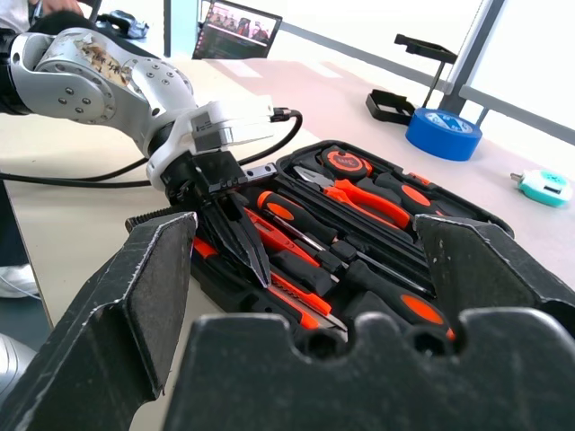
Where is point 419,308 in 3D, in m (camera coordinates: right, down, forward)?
(0.099, 0.071, 0.264)

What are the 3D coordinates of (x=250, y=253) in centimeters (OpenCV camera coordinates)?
(-2.5, 2.8, 25.2)

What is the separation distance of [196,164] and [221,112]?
5.1cm

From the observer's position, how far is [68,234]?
286mm

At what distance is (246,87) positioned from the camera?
674 mm

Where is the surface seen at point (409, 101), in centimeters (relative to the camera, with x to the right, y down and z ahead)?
(25.0, -22.5, 71.8)

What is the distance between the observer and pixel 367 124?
64.3 cm

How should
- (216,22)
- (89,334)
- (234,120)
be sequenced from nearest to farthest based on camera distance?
1. (89,334)
2. (234,120)
3. (216,22)

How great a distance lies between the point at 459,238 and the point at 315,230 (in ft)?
0.792

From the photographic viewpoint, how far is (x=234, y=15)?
1072mm

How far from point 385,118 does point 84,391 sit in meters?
0.681

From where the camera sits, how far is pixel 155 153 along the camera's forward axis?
0.820 feet

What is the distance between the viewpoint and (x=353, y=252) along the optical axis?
11.86 inches

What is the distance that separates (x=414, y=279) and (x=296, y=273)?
103 millimetres

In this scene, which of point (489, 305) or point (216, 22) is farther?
point (216, 22)

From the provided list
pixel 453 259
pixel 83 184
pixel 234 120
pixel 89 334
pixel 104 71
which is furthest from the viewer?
pixel 83 184

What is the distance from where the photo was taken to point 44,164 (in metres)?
0.353

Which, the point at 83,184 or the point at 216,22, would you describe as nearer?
the point at 83,184

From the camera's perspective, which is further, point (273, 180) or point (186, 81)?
point (273, 180)

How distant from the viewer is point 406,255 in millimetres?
305

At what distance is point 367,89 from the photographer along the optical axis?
823mm

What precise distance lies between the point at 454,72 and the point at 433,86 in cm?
30.2

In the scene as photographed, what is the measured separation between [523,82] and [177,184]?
35.46 inches
